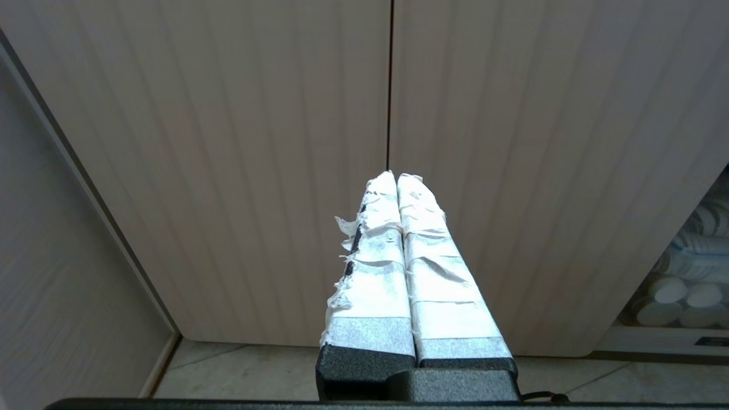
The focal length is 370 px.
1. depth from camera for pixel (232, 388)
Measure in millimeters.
around 770 mm
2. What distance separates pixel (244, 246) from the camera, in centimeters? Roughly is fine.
around 59 cm
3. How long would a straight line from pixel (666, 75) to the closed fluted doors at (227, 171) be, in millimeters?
around 524 mm
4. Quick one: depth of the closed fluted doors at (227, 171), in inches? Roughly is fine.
around 20 in
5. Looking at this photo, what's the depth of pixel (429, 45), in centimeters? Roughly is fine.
around 38 cm
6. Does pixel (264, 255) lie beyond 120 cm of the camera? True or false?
false
